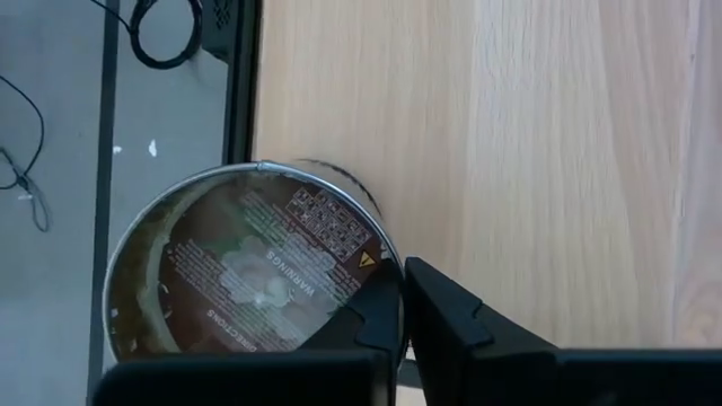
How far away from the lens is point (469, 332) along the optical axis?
0.207 feet

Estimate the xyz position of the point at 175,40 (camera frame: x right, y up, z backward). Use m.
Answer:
(-0.670, 0.592, -1.286)

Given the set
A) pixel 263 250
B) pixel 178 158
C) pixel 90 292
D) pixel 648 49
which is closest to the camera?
pixel 263 250

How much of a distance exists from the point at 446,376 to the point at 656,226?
5.18 inches

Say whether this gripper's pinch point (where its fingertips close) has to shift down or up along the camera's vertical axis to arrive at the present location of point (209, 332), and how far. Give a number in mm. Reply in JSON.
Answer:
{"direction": "down", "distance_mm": 22}

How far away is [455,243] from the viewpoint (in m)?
0.166

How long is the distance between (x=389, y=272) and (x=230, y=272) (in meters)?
0.055

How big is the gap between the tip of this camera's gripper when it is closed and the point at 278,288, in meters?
0.040

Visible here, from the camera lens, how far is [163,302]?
118 mm

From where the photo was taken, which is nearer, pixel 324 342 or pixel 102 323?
pixel 324 342

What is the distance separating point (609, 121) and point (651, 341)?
0.304 ft

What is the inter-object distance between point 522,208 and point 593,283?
0.043m

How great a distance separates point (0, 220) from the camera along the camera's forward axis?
1597mm

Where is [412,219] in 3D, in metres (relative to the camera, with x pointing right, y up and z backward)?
(0.022, -0.006, -0.171)

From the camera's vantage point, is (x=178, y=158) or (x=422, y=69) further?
(x=178, y=158)

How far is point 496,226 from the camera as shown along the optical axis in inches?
6.38

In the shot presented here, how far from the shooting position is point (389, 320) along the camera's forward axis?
68 millimetres

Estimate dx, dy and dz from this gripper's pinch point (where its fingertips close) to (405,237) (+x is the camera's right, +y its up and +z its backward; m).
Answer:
(0.009, 0.005, -0.062)

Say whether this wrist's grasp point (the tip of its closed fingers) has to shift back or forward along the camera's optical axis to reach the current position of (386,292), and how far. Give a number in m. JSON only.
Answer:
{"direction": "back", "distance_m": 0.029}

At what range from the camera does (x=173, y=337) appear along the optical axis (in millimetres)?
119

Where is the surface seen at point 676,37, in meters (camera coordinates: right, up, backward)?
(0.128, 0.069, -0.148)

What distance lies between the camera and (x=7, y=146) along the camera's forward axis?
1585 mm

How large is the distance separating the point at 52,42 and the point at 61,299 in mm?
1081

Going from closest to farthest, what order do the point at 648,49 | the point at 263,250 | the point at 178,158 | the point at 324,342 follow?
the point at 324,342
the point at 263,250
the point at 648,49
the point at 178,158

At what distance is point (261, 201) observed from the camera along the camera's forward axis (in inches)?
4.52

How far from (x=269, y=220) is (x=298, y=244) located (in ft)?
0.039

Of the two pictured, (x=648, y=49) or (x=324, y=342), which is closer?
(x=324, y=342)
